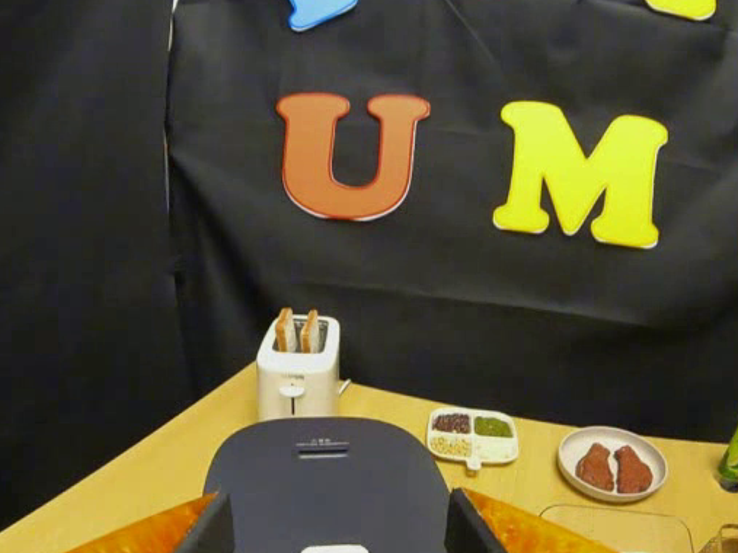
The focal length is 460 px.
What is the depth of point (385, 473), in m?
0.37
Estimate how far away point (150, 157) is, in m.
0.92
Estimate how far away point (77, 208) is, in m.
0.81
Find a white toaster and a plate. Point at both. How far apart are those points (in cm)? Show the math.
White toaster: pixel (299, 377), depth ≈ 63.0 cm
Plate: pixel (610, 435), depth ≈ 67.2 cm
Offset in the image plane ≈ 52.6 cm
Depth offset = 67.2 − 63.0 = 4.2 cm
Straight-line distance = √(offset in the image plane² + depth offset²) = √(52.6² + 4.2²) = 52.8 cm
